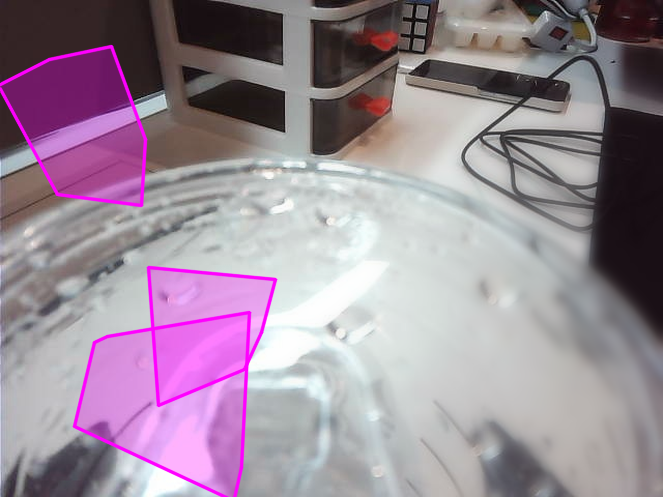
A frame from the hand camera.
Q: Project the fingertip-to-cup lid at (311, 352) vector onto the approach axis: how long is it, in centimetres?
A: 9.6 centimetres
